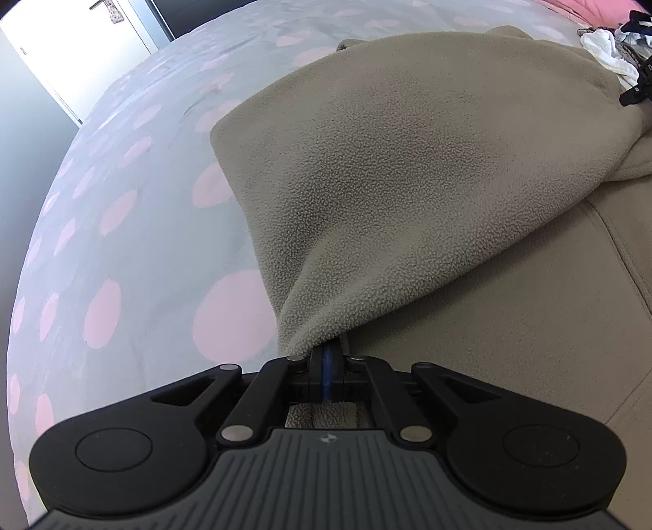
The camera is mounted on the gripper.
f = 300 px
Do you think the spot at pixel (81,241) or the spot at pixel (473,43) is closer to the camera? Answer in JSON.
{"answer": "spot at pixel (473,43)"}
What's the camera depth reading for the spot at pixel (154,307) (millimeters)? Answer in JSON.
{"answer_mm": 236}
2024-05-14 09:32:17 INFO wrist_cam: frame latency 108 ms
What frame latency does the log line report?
The log line reports a frame latency of 108 ms.
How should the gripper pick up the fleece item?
Pinch a fold and lift gently.
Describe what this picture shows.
A black gripper is at the edge of a bed with a pale polka-dot cover, where a taupe fleece garment is spread out and a few other pieces of fabric lie in the far corner.
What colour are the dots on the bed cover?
The dots are pale pink.
